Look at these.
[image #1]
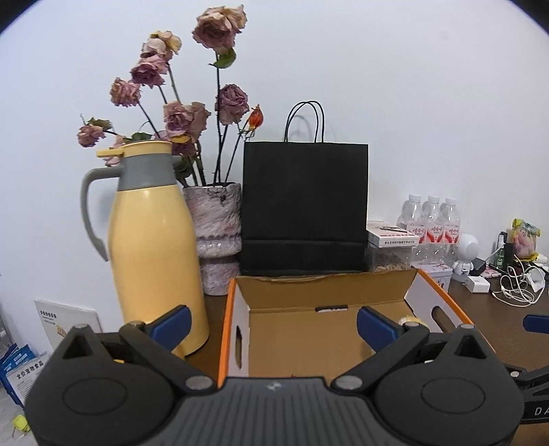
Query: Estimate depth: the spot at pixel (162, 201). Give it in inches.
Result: 12.0 inches
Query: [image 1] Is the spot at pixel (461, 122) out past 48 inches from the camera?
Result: no
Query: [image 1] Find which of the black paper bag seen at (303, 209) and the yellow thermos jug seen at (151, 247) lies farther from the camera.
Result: the black paper bag
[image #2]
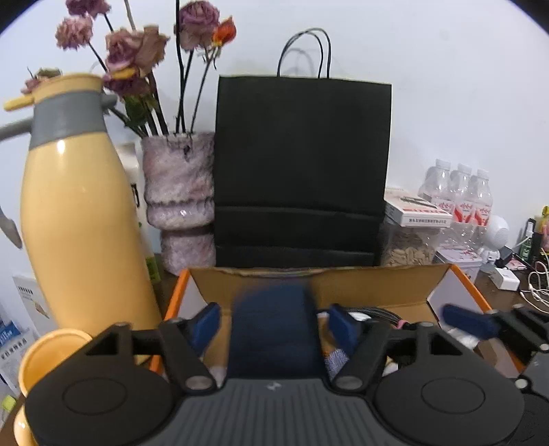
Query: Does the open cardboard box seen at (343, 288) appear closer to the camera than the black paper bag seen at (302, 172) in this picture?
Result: yes
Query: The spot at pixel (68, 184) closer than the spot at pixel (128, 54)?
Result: yes
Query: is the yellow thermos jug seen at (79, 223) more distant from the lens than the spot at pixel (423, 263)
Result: no
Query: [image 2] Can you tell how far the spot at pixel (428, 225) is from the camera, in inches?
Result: 12.7 inches
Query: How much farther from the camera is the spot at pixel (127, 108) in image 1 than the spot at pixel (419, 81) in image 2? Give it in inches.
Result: 6.7 inches
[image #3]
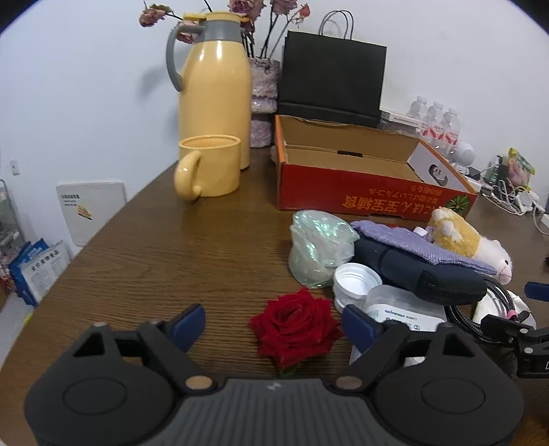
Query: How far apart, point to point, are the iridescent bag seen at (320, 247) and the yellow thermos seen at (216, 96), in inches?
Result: 12.8 inches
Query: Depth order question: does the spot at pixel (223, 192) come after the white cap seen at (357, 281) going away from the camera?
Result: yes
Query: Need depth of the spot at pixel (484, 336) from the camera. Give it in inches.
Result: 6.2 inches
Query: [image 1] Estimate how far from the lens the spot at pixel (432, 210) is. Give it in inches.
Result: 22.6 inches
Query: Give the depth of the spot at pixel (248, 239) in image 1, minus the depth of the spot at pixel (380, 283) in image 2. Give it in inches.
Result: 9.4 inches
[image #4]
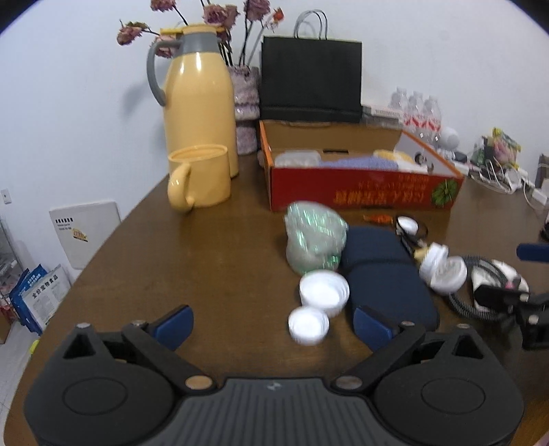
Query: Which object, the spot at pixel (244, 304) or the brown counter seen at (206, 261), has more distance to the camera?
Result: the brown counter seen at (206, 261)
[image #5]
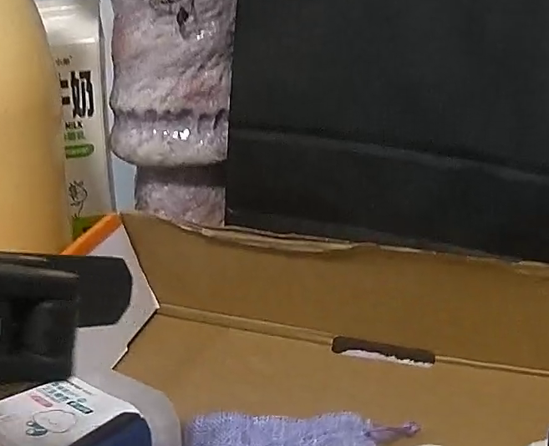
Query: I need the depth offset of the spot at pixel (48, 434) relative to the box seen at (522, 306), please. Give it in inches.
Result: -3.1 inches
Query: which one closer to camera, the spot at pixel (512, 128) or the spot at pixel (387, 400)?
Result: the spot at pixel (387, 400)
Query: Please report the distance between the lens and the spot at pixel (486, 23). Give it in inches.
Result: 14.7 inches
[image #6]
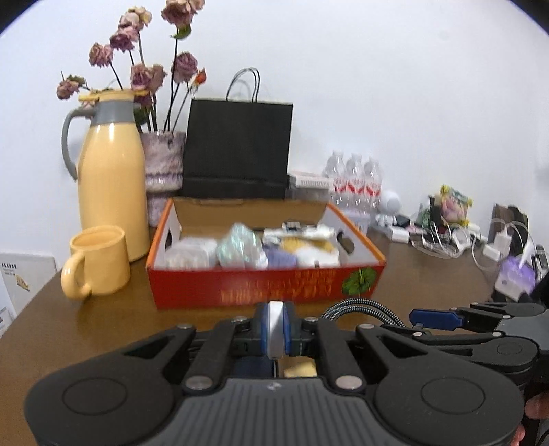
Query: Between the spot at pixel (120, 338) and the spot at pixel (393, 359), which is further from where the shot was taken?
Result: the spot at pixel (120, 338)
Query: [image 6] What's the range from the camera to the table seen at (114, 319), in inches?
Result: 10.7 inches
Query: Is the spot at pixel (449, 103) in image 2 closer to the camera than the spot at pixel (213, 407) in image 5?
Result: no
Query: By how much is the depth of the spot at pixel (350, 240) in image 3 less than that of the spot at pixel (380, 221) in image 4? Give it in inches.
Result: 4.0 inches
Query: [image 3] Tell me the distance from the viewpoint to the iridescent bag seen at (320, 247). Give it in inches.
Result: 8.0 inches
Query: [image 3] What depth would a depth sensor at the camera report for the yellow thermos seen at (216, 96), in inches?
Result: 14.3 inches
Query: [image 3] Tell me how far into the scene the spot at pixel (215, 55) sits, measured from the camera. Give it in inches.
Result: 12.9 inches
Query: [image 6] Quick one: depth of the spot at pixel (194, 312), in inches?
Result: 12.3 inches
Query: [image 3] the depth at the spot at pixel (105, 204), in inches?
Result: 33.5 inches
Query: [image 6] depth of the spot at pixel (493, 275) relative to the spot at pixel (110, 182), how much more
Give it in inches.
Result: 6.2 inches
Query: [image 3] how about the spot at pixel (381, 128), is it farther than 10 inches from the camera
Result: yes
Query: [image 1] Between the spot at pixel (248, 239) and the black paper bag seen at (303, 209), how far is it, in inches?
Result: 5.0 inches
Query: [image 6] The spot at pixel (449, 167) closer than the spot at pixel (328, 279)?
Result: no
